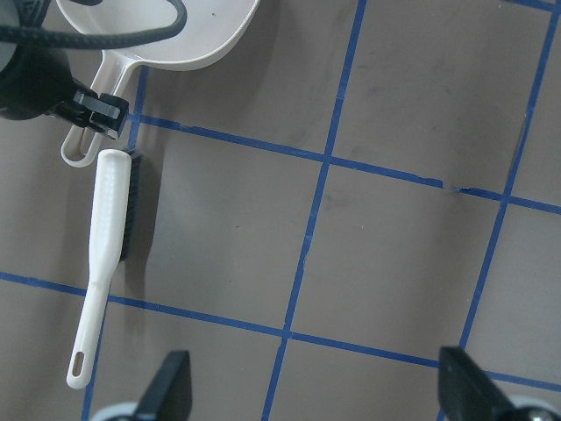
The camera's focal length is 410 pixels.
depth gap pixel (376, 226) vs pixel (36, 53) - 257 millimetres
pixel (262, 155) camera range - 518 millimetres
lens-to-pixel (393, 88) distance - 508 millimetres
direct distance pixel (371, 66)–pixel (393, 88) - 38 millimetres
